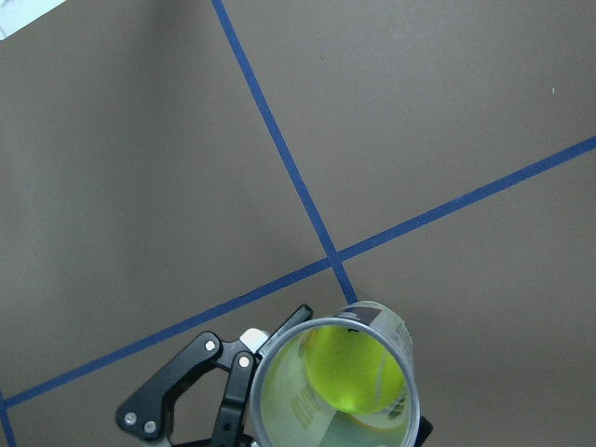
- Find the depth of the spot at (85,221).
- 468 millimeters
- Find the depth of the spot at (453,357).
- 380 millimeters
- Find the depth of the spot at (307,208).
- 419 millimeters
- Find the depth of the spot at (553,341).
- 365 millimeters
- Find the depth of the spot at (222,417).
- 211 millimeters
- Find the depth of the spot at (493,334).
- 375 millimeters
